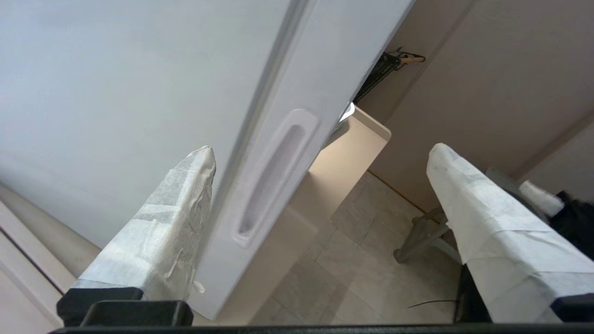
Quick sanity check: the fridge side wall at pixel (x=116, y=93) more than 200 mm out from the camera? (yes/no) Yes.
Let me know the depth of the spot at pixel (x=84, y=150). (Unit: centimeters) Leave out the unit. 27.9
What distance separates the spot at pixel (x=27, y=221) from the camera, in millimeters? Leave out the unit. 359
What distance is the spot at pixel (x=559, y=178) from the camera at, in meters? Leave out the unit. 1.616
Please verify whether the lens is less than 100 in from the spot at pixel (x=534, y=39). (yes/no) Yes.
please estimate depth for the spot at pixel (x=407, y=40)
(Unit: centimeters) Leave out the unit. 167.4
